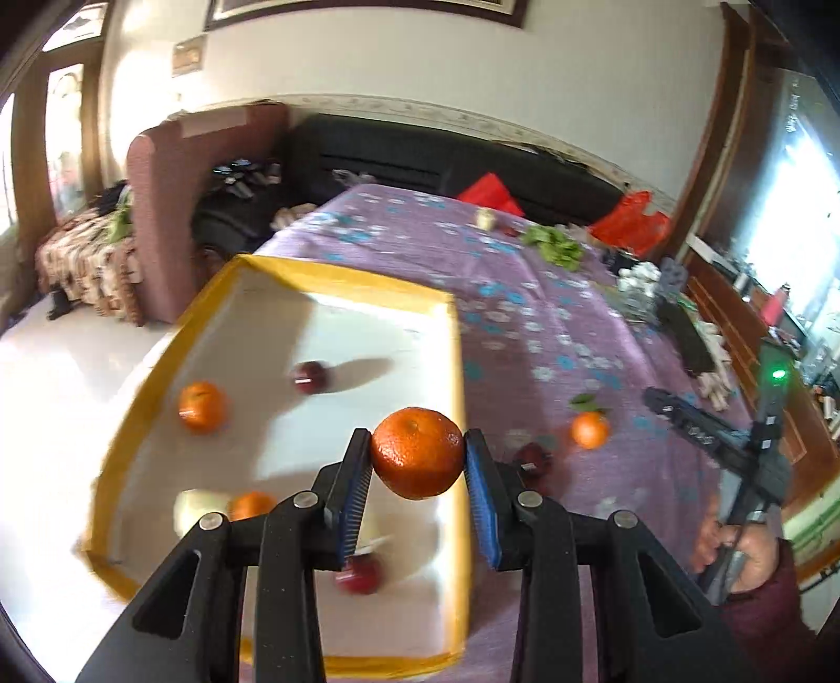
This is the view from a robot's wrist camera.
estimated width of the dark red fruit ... 2.8 centimeters.
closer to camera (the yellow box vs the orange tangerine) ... The orange tangerine.
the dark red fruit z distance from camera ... 23.3 centimeters.
